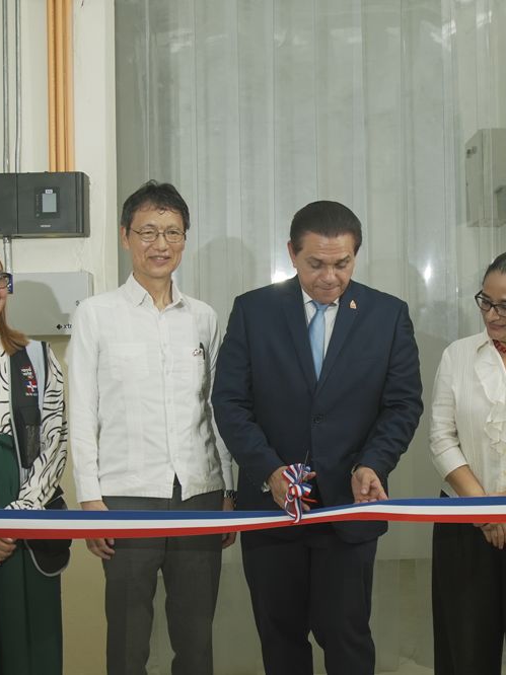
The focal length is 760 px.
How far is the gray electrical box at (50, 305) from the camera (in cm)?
310.4
